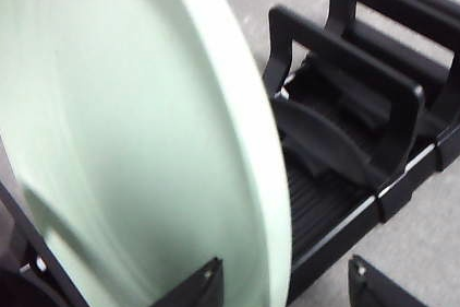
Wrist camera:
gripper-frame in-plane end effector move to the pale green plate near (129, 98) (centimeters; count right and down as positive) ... -4.8, -4.0
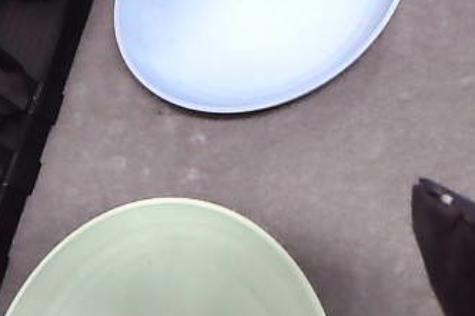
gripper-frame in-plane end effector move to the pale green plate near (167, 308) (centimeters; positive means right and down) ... -1.6, +17.2
